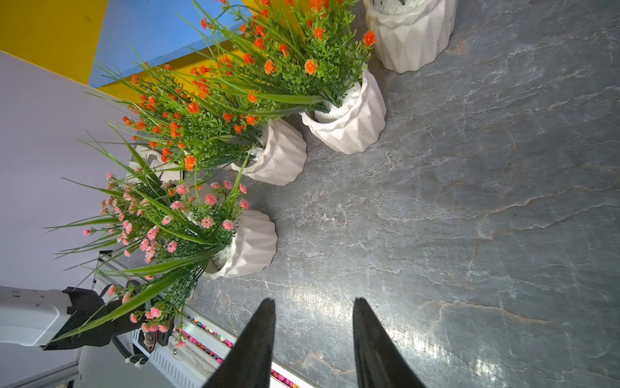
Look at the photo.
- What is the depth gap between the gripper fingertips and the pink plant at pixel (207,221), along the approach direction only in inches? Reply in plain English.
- Around 4.3 in to go.
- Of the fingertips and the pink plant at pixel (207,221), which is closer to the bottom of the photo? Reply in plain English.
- The fingertips are nearer the bottom of the photo than the pink plant at pixel (207,221).
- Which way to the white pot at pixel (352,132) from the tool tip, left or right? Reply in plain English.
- Confirmed: right.
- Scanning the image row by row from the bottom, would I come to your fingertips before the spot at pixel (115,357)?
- No.
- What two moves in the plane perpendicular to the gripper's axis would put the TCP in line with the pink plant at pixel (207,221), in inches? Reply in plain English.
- It's 4.0 in left and 1.2 in down in the gripper's frame.
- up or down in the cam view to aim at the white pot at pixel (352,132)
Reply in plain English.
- Go up.
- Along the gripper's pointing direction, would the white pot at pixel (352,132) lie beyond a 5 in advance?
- Yes.
